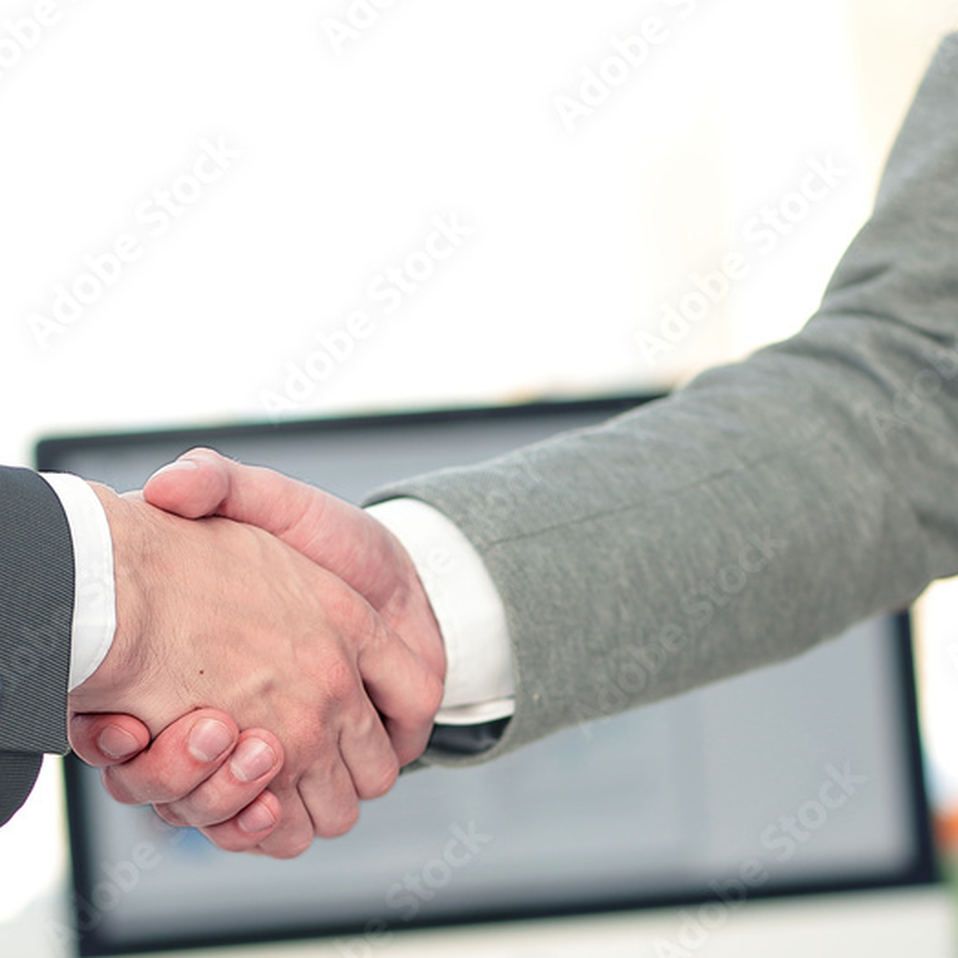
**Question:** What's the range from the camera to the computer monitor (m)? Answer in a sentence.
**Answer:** I'd estimate 1.55m.

